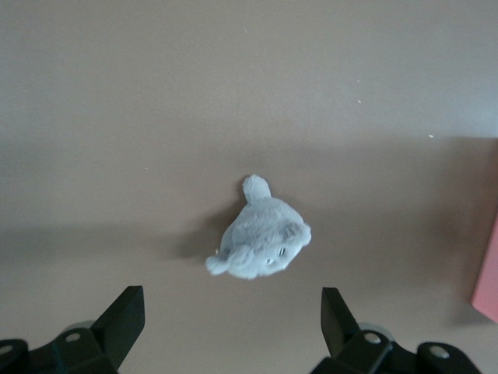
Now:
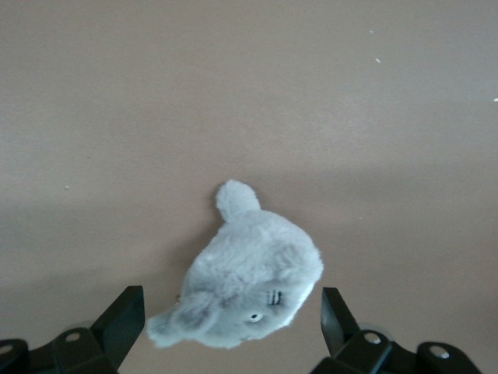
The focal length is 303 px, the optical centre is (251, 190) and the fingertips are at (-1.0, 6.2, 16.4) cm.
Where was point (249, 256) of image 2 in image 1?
[270, 226]
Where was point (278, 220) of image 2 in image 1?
[284, 205]
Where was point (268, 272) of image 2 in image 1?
[280, 237]
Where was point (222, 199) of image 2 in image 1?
[248, 187]
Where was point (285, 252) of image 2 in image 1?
[291, 226]
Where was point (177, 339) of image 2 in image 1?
[223, 270]
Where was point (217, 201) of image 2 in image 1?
[244, 188]
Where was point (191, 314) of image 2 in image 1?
[239, 256]
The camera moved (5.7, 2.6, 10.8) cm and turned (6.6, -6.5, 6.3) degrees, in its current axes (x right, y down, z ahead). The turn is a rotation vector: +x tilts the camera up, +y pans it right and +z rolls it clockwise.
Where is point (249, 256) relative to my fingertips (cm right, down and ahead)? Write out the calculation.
Match in image 1: (270, 226)
Lens distortion: small
Without the rotation = (270, 226) rotated by (-6.6, 6.5, -6.3) degrees = (312, 258)
Parallax in x = 312 - 249 = 63 px
Pixels from centre = 312 - 251 = 61 px
Depth = (focal length * move right - pixels from centre * move ahead) / parallax = (303 * 5.7 - 61 * 10.8) / 63 = (1727.1 - 658.8) / 63 = 1068.3 / 63 = 17.0 cm
Right of the camera = (x - centre x) * depth / focal length = (249 - 251) * 17.0 / 303 = -0.1 cm
Down from the camera = (y - centre y) * depth / focal length = (256 - 190) * 17.0 / 303 = 3.7 cm
Offset = (right, down, depth) - fingertips = (-0.1, 3.7, 17.0) - (-1.0, 6.2, 16.4) = (0.9, -2.5, 0.6) cm
Between the fingers? no
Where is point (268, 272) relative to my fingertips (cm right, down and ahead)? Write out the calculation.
Match in image 1: (280, 237)
Lens distortion: small
Without the rotation = (280, 237) rotated by (-6.6, 6.5, -6.3) degrees = (324, 269)
Parallax in x = 324 - 268 = 56 px
Pixels from centre = 324 - 251 = 73 px
Depth = (focal length * move right - pixels from centre * move ahead) / parallax = (303 * 5.7 - 73 * 10.8) / 56 = (1727.1 - 788.4) / 56 = 938.7 / 56 = 16.8 cm
Right of the camera = (x - centre x) * depth / focal length = (268 - 251) * 16.8 / 303 = 0.9 cm
Down from the camera = (y - centre y) * depth / focal length = (272 - 190) * 16.8 / 303 = 4.5 cm
Offset = (right, down, depth) - fingertips = (0.9, 4.5, 16.8) - (-1.0, 6.2, 16.4) = (1.9, -1.7, 0.4) cm
Between the fingers? maybe
